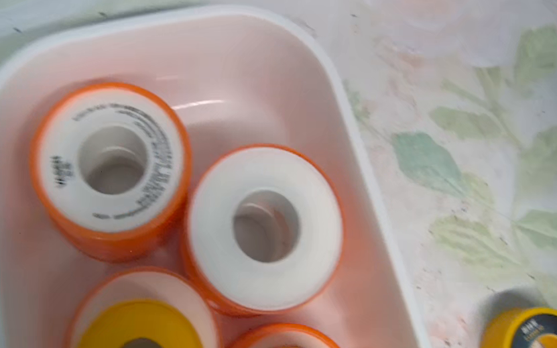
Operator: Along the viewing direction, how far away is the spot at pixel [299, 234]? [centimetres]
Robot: 20.1 centimetres, roughly.
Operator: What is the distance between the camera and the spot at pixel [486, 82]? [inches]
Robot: About 12.3 inches from the camera.
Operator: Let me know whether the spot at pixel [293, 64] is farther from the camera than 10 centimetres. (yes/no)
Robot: yes
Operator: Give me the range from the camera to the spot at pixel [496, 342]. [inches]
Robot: 10.0 inches or so.
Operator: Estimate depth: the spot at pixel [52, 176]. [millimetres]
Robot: Approximately 186 millimetres.
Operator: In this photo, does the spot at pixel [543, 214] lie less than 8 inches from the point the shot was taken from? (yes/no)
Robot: no
